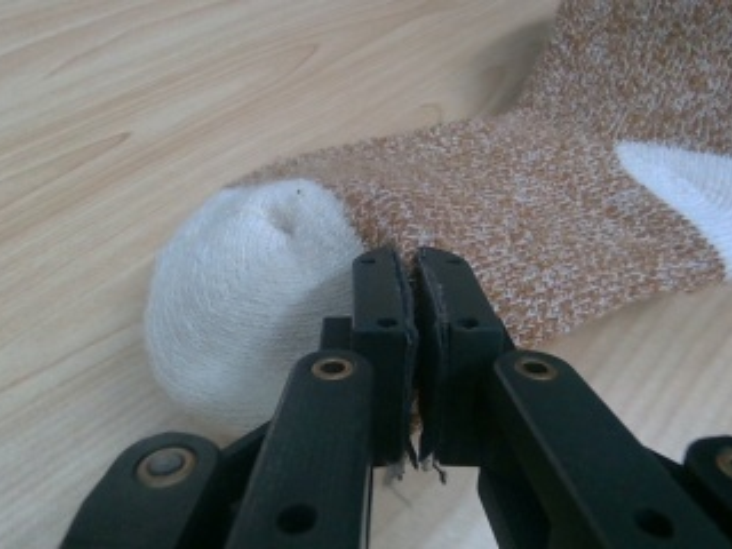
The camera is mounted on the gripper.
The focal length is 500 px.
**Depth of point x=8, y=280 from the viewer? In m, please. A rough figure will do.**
0.15

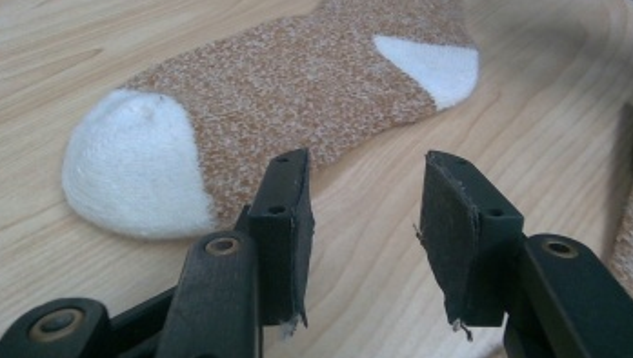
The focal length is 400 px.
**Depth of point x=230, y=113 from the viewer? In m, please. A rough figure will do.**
0.18

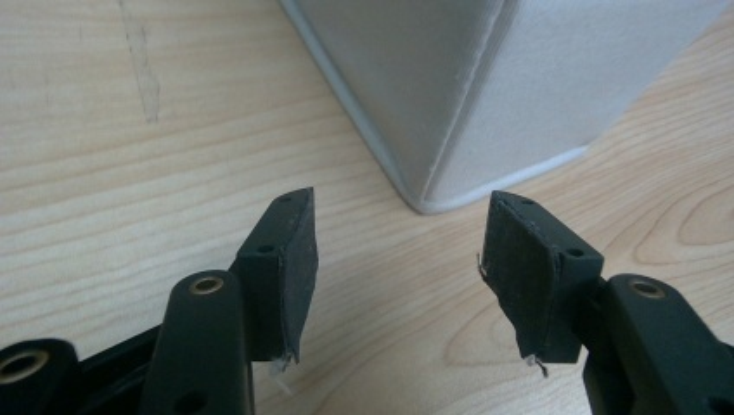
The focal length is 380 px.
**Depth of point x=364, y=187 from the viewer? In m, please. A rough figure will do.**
0.16

